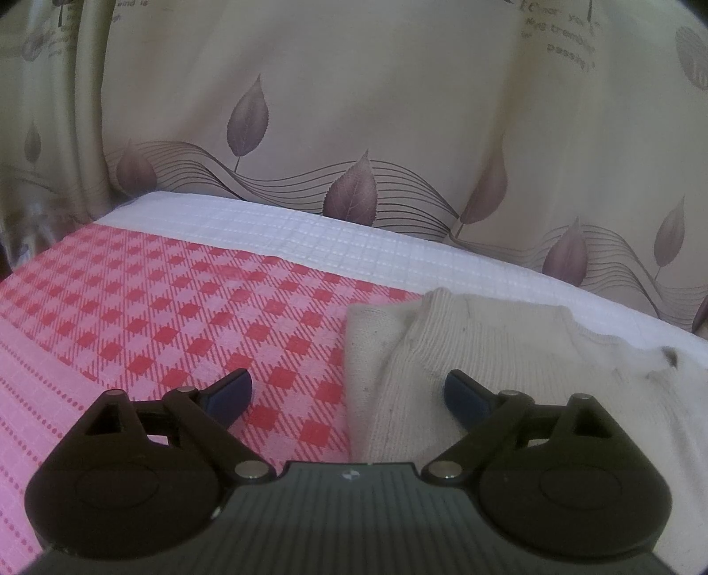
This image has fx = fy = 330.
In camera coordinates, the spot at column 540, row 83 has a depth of 20.3cm.
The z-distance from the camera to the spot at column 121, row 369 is 14.5cm.
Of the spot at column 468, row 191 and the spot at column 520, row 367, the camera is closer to the spot at column 520, row 367.
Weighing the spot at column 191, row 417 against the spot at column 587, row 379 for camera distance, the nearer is the spot at column 191, row 417.
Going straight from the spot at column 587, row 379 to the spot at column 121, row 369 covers 28.5cm.
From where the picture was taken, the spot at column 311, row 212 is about 35.5cm away.
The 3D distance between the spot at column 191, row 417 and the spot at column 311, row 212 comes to 30.3cm.
